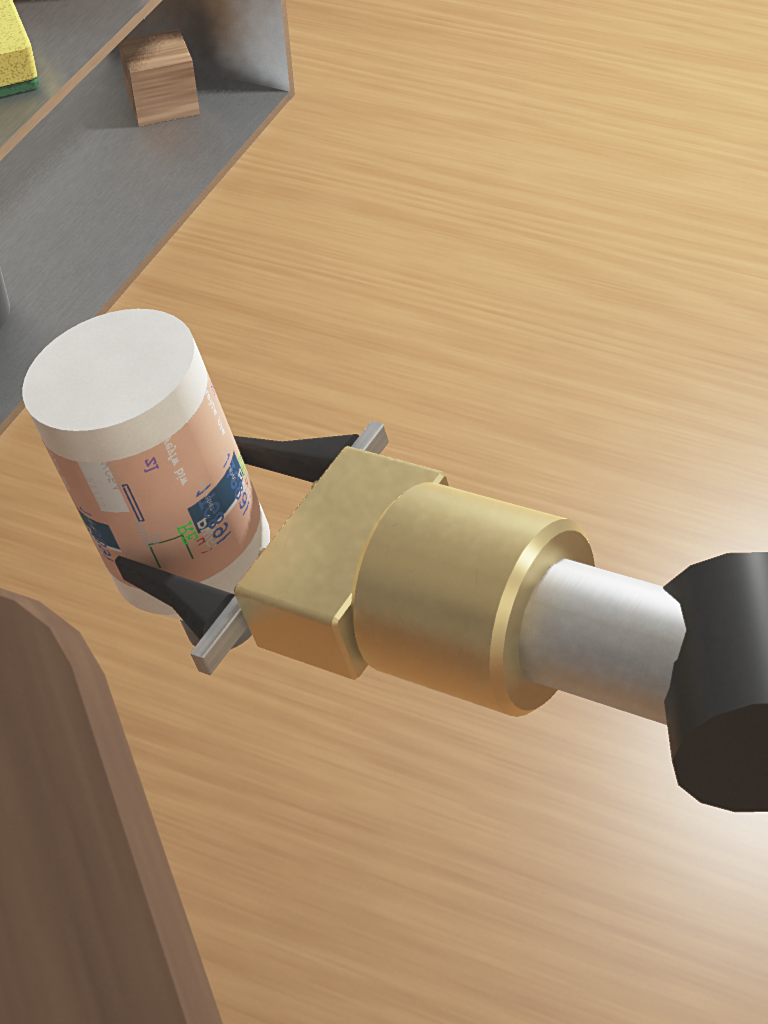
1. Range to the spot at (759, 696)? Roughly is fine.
About 52 centimetres.
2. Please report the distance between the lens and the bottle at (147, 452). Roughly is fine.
About 62 centimetres.
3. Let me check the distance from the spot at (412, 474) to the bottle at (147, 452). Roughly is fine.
Just about 9 centimetres.
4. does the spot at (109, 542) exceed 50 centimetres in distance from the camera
yes
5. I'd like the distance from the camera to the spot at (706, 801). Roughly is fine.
Maybe 55 centimetres.
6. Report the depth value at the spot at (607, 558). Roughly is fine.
Roughly 100 centimetres from the viewpoint.
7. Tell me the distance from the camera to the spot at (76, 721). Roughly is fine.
I'd estimate 35 centimetres.
